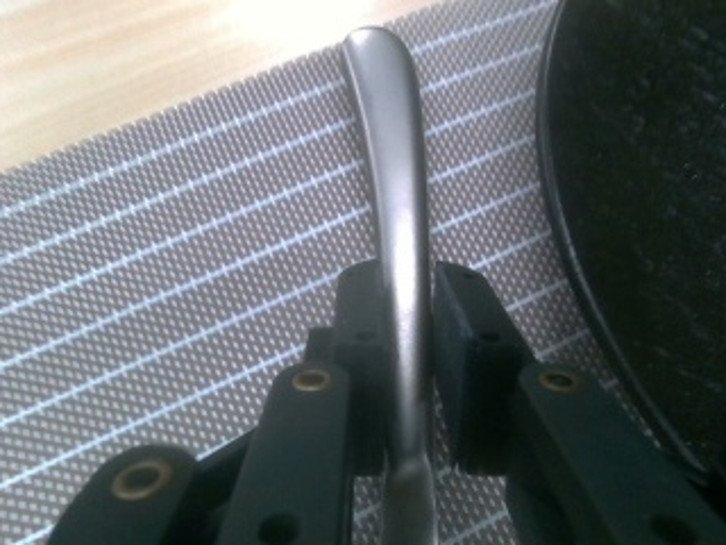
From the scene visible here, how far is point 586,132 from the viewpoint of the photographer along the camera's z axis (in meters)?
0.110

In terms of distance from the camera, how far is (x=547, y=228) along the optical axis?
4.92 inches

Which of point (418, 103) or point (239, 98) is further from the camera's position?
point (239, 98)

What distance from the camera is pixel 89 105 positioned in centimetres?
15.9

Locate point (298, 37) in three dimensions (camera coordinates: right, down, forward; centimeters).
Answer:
(-2.2, -7.9, 16.5)

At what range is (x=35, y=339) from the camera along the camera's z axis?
0.374ft

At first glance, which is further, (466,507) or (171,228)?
(171,228)

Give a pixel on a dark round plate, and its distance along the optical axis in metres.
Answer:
(718, 205), 0.114 metres

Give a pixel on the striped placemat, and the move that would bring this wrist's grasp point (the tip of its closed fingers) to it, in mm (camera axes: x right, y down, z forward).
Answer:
(107, 307), offset (-70, 1, 3)

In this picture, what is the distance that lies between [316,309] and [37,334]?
0.066 meters

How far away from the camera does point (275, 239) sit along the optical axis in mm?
123

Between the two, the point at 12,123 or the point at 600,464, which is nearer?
the point at 600,464

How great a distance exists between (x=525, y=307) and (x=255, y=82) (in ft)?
0.309

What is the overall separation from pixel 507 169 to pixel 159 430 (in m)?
0.106

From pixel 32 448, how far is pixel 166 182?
0.068m

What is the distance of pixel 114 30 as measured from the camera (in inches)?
6.62

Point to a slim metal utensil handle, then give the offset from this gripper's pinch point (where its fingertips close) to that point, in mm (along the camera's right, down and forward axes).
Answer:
(386, 137), offset (-4, -37, -8)

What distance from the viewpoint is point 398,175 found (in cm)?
10.3

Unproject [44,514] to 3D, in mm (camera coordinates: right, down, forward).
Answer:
(-67, 51, 103)

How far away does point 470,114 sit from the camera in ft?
0.442
